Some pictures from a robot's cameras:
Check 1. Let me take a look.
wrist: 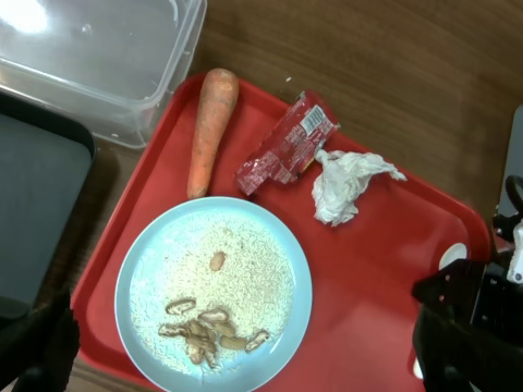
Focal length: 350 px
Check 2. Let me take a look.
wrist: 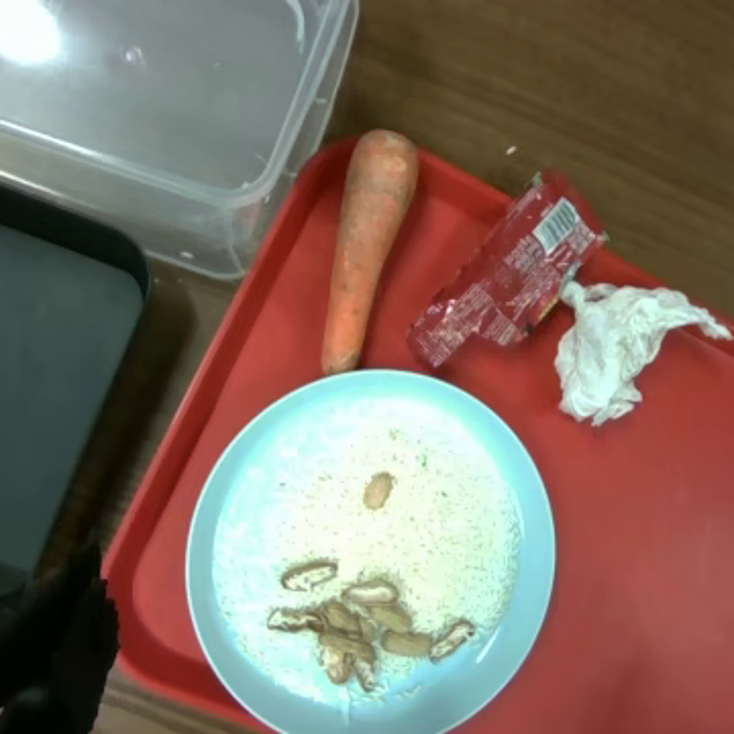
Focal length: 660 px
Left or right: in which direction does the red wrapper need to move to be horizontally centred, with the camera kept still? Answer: left
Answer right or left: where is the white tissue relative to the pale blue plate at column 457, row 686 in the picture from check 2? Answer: right
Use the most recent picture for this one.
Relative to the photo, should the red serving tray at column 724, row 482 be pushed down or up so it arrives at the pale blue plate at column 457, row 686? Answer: down
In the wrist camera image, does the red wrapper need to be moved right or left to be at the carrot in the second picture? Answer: left
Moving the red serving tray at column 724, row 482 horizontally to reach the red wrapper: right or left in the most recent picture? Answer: left
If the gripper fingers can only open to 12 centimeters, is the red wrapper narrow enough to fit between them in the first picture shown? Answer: yes
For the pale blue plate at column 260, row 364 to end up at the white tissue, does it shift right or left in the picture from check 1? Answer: right
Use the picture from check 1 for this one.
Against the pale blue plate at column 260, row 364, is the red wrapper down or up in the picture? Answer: up
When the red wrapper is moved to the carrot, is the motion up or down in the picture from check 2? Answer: up
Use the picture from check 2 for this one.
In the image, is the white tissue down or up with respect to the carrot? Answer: down
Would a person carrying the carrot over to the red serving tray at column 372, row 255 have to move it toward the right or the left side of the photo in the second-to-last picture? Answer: right
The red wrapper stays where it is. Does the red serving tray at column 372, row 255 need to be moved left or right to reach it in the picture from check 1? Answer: left
